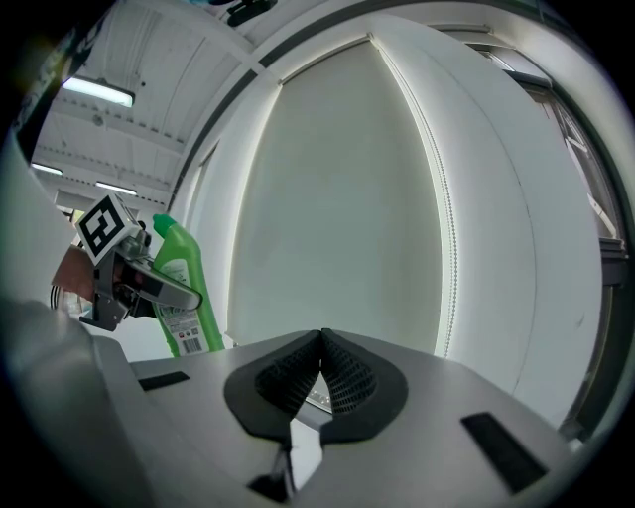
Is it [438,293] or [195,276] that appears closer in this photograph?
[195,276]

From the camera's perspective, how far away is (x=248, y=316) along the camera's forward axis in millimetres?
545

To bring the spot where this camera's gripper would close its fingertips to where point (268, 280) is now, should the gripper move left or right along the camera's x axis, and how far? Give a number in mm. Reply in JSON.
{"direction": "left", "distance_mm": 168}

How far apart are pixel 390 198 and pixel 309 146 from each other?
0.386 metres

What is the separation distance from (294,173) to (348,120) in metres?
0.268

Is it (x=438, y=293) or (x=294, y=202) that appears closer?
(x=438, y=293)

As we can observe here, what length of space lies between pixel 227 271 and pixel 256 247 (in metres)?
0.266

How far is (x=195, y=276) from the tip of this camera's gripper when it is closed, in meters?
0.167

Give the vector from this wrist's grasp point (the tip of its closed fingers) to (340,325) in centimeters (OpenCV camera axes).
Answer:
(5.9, 11.7, 22.9)

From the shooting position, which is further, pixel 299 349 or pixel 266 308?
pixel 266 308

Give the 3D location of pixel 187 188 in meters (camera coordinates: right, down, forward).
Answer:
(-2.151, -1.091, 1.856)

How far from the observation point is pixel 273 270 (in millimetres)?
490

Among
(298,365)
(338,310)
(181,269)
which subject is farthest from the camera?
(338,310)

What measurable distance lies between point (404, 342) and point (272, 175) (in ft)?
2.374

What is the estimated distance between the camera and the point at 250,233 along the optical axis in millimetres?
608

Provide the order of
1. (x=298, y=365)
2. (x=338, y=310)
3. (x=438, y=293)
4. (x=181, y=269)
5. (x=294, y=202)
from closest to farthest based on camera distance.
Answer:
1. (x=298, y=365)
2. (x=181, y=269)
3. (x=438, y=293)
4. (x=338, y=310)
5. (x=294, y=202)

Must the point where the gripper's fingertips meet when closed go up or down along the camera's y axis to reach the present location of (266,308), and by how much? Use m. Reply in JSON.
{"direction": "down", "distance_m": 0.132}

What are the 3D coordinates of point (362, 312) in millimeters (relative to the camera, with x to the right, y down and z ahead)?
(97, 127, 313)

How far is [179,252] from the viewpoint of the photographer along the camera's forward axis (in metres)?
0.154

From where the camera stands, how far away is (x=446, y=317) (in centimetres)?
20.7

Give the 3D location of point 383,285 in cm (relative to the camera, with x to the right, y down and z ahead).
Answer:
(13.5, 6.4, 29.6)

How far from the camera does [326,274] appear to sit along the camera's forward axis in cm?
37.6

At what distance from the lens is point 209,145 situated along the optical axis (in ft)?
5.087

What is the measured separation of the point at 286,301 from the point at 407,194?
42.9 cm

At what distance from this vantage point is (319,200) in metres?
0.420

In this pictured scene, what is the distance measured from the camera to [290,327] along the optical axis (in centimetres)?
41.9

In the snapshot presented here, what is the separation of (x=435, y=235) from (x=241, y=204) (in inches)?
31.92
